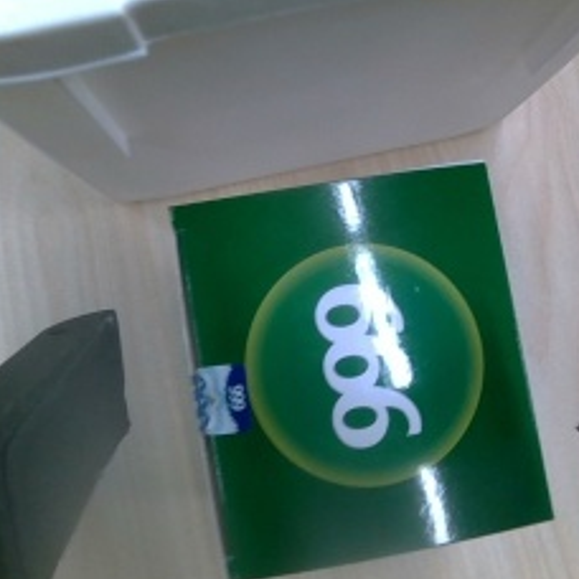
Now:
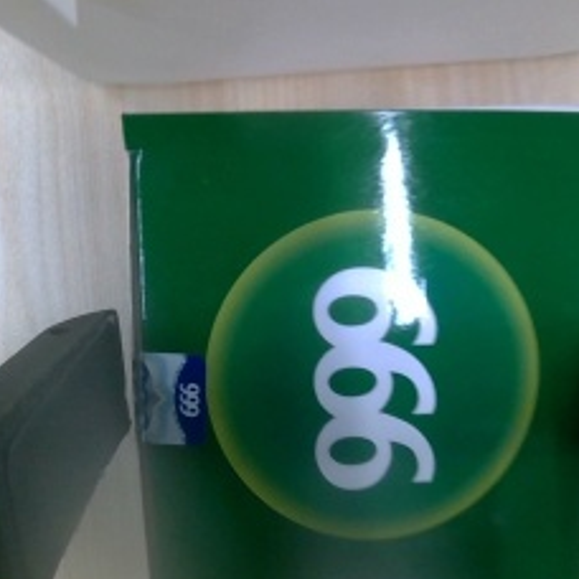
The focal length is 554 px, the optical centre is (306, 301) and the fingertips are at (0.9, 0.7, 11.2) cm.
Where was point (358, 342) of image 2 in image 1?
[350, 337]
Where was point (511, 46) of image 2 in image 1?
[430, 133]
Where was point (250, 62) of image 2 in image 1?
[239, 168]
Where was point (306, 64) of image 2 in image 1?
[279, 165]
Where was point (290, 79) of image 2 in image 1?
[269, 179]
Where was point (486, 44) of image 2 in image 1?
[410, 132]
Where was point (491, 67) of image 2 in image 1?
[419, 150]
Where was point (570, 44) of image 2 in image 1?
[474, 123]
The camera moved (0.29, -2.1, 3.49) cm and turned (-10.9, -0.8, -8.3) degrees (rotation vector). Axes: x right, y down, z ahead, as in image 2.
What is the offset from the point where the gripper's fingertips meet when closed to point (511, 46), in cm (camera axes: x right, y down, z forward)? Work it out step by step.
In image 1: (430, 133)
Lens distortion: small
Corrected for the turn = (430, 133) rotated by (10.9, 0.8, 8.3) degrees = (481, 32)
Disparity in x = 481 - 511 = -30 px
Pixels from centre = 481 - 306 = 175 px
Depth = (focal length × move right - pixels from centre × move ahead) / disparity = (554 × 0.29 - 175 × 3.49) / (-30) = (160.66 - 610.75) / (-30) = -450.09 / (-30) = 15.0 cm
Right of the camera = (x - centre x) × depth / focal length = (511 - 306) × 15.0 / 554 = 5.6 cm
Down from the camera = (y - centre y) × depth / focal length = (46 - 301) × 15.0 / 554 = -6.9 cm
From the fingertips = (right, down, depth) - fingertips = (5.6, -6.9, 15.0) - (0.9, 0.7, 11.2) = (4.7, -7.6, 3.8) cm
Between the fingers? no
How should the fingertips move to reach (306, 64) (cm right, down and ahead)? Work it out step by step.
In image 1: (279, 165)
Lens distortion: small
Corrected for the turn = (279, 165) rotated by (10.9, 0.8, 8.3) degrees = (314, 45)
Disparity in y = 45 - 64 = -19 px
Pixels from centre = 45 - 301 = -256 px
Depth = (focal length × move down - pixels from centre × move ahead) / disparity = (554 × (-2.1) - (-256) × 3.49) / (-19) = (-1163.4 - (-893.44)) / (-19) = -269.96 / (-19) = 14.2 cm
Right of the camera = (x - centre x) × depth / focal length = (306 - 306) × 14.2 / 554 = 0.0 cm
Down from the camera = (y - centre y) × depth / focal length = (64 - 301) × 14.2 / 554 = -6.1 cm
From the fingertips = (right, down, depth) - fingertips = (0.0, -6.1, 14.2) - (0.9, 0.7, 11.2) = (-0.9, -6.8, 3.0) cm
Between the fingers? no
